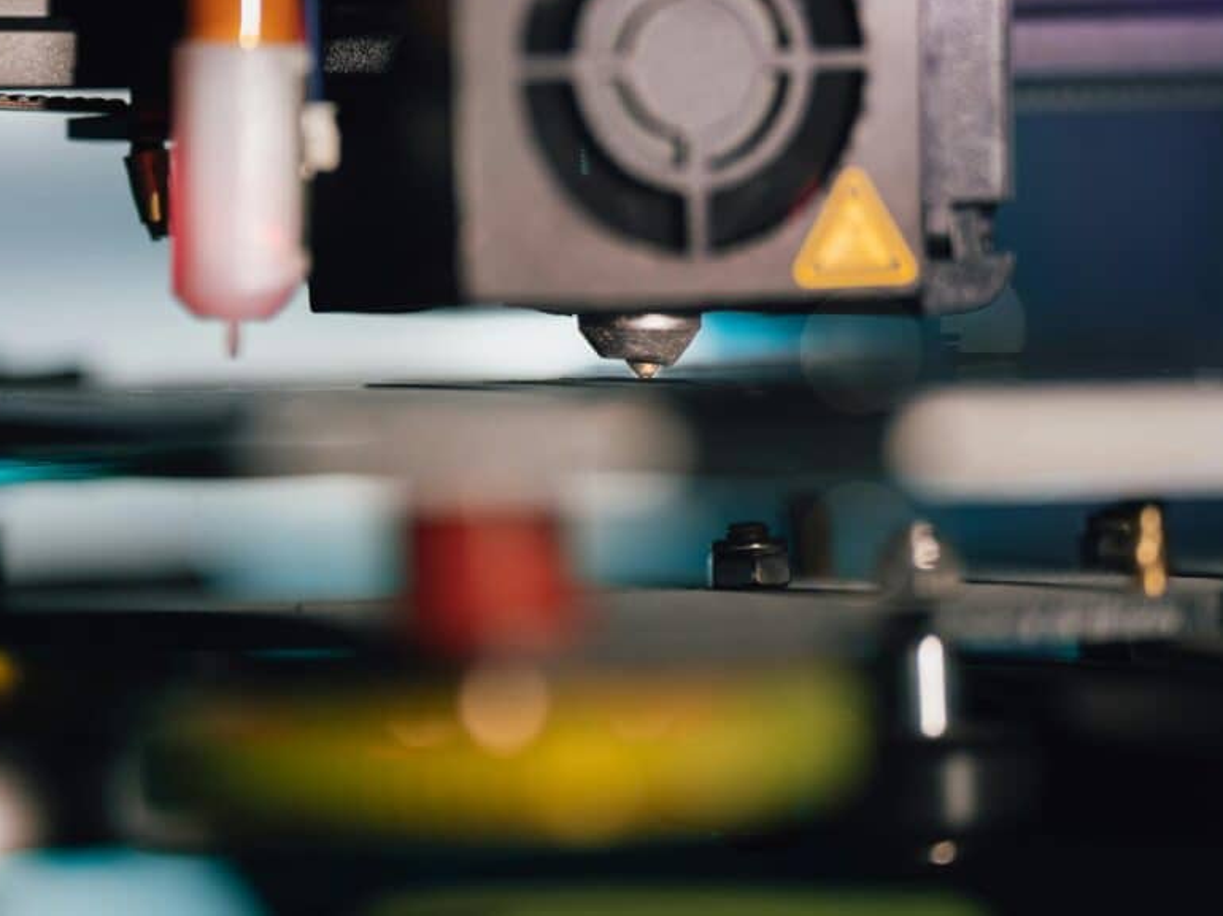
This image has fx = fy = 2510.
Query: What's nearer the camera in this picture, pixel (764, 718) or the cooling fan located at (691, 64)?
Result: cooling fan located at (691, 64)
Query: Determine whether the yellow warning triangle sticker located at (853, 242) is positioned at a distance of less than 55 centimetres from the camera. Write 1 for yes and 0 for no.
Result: 1
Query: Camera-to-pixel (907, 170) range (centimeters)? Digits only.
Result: 25.4
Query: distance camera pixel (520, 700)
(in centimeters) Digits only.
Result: 29.2
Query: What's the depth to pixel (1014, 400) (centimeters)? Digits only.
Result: 27.0
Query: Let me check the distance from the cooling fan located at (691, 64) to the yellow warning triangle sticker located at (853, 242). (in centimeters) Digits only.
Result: 2.4
